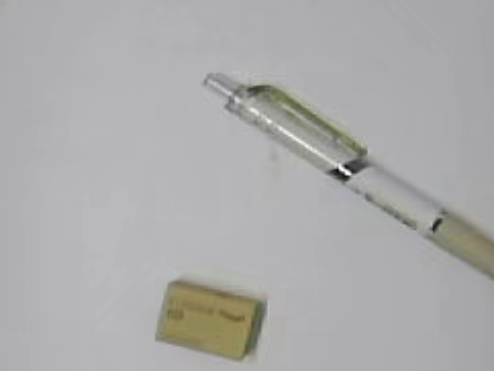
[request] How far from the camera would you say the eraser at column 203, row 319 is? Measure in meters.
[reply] Approx. 0.347 meters
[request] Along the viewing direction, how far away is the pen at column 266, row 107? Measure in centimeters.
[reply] Approx. 34.0 centimeters
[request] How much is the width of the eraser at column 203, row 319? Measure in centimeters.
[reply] Approx. 2.2 centimeters
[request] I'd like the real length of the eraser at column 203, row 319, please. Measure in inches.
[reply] Approx. 1.4 inches
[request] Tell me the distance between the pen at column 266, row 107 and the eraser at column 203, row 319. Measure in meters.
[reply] Approx. 0.076 meters
